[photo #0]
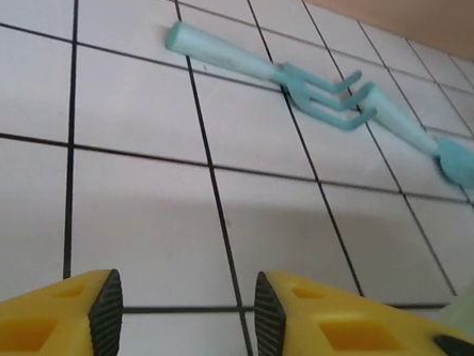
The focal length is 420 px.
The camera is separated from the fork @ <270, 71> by 38.8 cm.
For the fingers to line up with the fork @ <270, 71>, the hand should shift 7.7 cm right.
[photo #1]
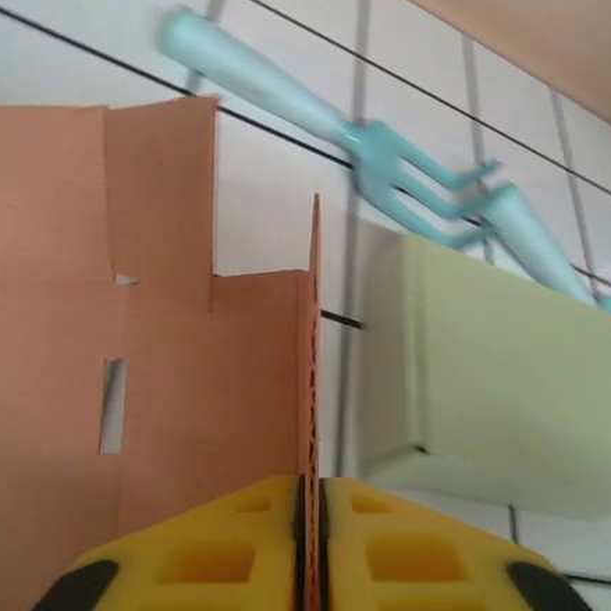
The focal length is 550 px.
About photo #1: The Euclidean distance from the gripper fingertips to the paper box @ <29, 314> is 15.3 cm.
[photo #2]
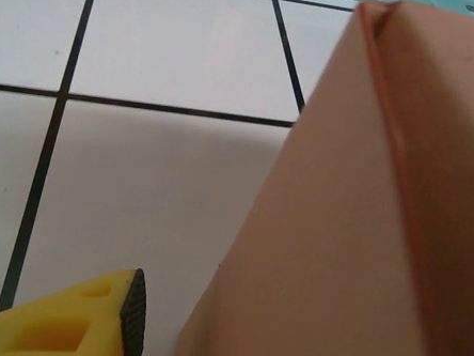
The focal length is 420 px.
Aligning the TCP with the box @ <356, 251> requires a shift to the right.
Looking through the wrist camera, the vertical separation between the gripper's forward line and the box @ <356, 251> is 3.9 cm up.
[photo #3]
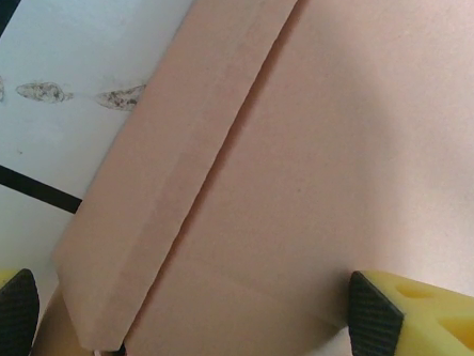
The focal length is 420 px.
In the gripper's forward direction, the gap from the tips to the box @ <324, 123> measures 0.7 cm.
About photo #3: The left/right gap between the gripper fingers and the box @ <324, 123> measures 2.6 cm right.
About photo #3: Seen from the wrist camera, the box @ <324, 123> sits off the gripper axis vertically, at 3.8 cm up.
